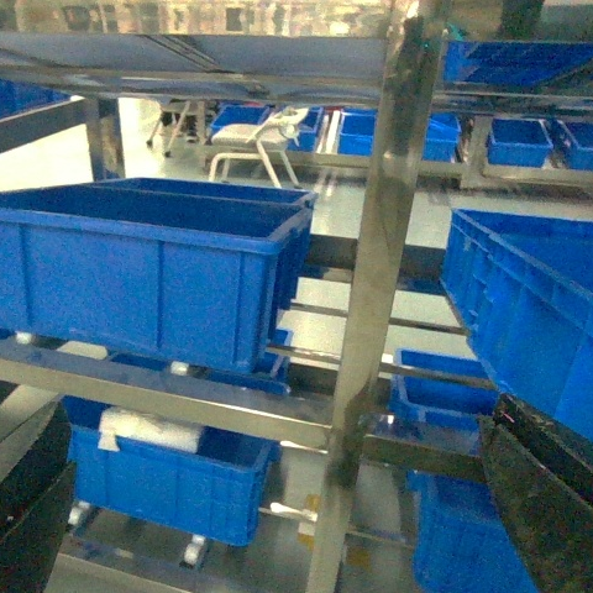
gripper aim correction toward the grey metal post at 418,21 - 120 mm to the right, 65 mm up
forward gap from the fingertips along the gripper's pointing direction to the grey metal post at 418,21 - 323 mm
